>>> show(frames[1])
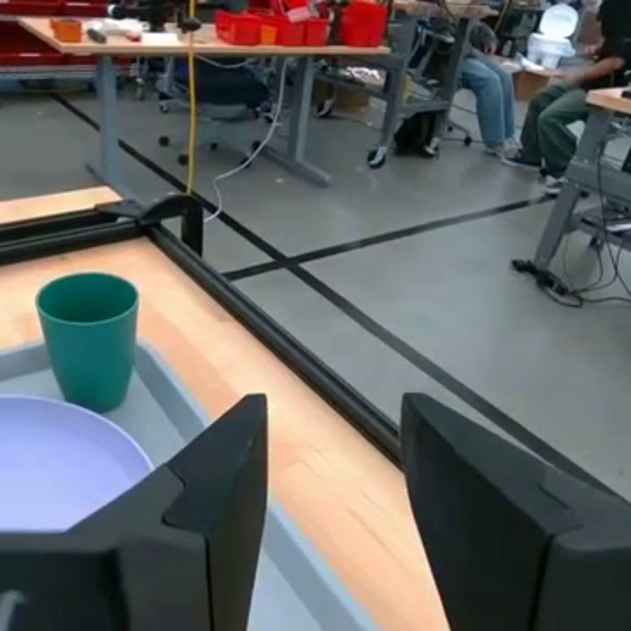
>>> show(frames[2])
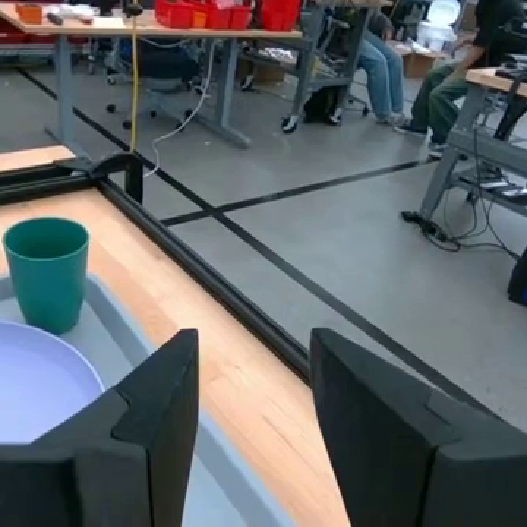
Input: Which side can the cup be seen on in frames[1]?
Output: left
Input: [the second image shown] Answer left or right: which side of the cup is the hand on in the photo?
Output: right
